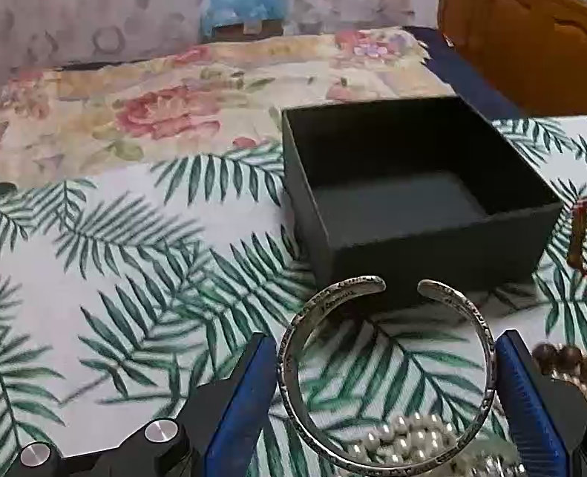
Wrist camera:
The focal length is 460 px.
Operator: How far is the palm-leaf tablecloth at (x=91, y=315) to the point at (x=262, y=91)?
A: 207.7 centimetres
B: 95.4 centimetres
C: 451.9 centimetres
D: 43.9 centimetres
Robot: B
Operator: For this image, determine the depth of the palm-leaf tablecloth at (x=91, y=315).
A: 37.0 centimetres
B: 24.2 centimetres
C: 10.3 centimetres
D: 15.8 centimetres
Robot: B
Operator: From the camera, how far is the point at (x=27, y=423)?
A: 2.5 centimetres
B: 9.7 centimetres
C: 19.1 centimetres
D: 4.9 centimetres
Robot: C
